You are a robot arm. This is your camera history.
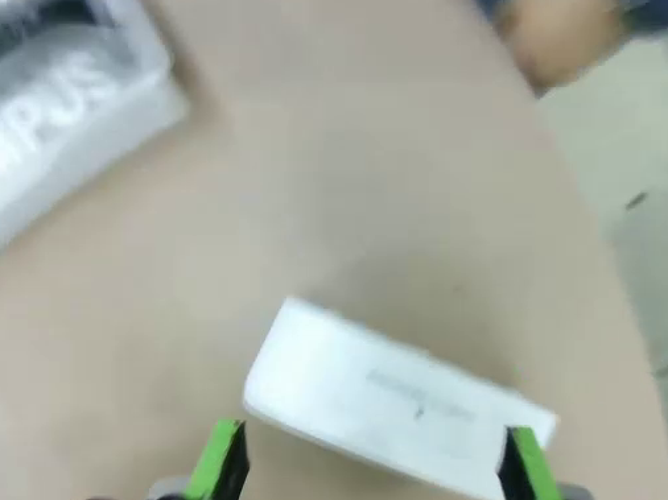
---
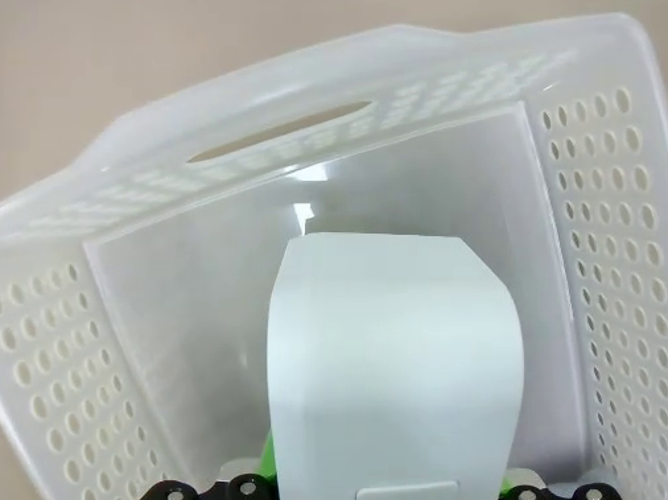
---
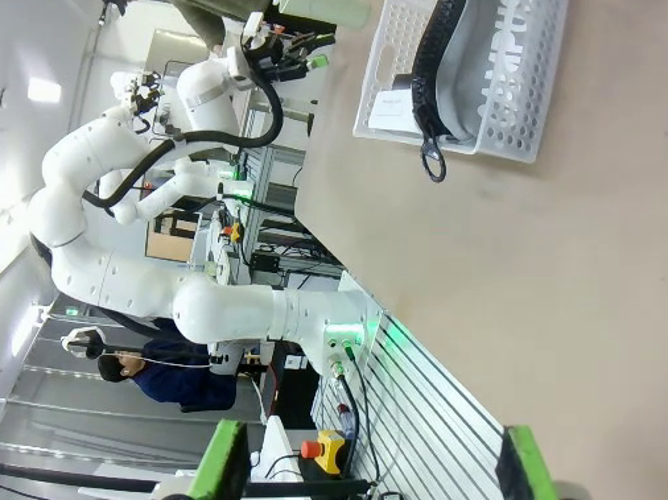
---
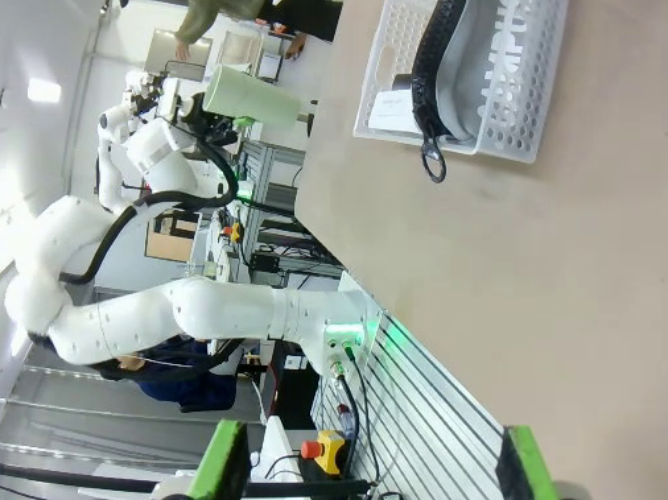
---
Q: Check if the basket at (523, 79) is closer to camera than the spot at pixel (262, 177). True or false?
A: True
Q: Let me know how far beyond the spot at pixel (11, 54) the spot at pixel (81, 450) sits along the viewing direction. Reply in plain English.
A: Along the depth axis, the spot at pixel (81, 450) lies beyond the spot at pixel (11, 54) by 420 mm.
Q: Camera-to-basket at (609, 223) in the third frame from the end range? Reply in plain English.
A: Looking through the camera, the basket at (609, 223) in the third frame from the end is about 144 mm away.
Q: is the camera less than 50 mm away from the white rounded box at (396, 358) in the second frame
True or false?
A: False
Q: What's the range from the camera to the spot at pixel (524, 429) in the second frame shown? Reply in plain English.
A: Measured from the camera, the spot at pixel (524, 429) in the second frame shown is 194 mm away.
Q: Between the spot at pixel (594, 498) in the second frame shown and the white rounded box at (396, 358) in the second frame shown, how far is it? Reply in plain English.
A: The distance separating the white rounded box at (396, 358) in the second frame shown and the spot at pixel (594, 498) in the second frame shown is roughly 61 mm.
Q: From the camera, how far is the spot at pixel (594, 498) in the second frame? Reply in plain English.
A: Looking through the camera, the spot at pixel (594, 498) in the second frame is about 85 mm away.
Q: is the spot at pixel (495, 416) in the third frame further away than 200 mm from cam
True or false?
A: True
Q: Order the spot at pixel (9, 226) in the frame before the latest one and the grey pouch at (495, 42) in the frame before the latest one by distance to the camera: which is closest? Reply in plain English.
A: Between the spot at pixel (9, 226) in the frame before the latest one and the grey pouch at (495, 42) in the frame before the latest one, the one closer to the camera is the grey pouch at (495, 42) in the frame before the latest one.
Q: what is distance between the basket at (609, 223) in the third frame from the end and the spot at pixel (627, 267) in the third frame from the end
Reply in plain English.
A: The basket at (609, 223) in the third frame from the end and the spot at pixel (627, 267) in the third frame from the end are 16 mm apart.
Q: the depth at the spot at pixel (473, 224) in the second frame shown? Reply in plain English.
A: The distance from the camera to the spot at pixel (473, 224) in the second frame shown is 184 mm.
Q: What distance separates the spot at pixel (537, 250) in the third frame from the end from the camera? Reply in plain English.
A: The camera sees the spot at pixel (537, 250) in the third frame from the end at a depth of 185 mm.
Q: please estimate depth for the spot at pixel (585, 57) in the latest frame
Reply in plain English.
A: Relative to the camera, the spot at pixel (585, 57) in the latest frame sits at a depth of 349 mm.
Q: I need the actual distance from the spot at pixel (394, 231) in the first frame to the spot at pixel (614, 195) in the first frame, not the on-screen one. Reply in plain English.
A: A string stretched from the spot at pixel (394, 231) in the first frame to the spot at pixel (614, 195) in the first frame would measure 1121 mm.
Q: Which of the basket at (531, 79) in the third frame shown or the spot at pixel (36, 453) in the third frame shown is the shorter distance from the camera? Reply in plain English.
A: Between the spot at pixel (36, 453) in the third frame shown and the basket at (531, 79) in the third frame shown, the nearer to the camera turns out to be the basket at (531, 79) in the third frame shown.
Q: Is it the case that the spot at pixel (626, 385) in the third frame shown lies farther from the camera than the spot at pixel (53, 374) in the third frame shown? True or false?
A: False
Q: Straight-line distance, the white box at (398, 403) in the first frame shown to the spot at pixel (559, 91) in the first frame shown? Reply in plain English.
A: Measured in 3D, the distance from the white box at (398, 403) in the first frame shown to the spot at pixel (559, 91) in the first frame shown is 1189 mm.
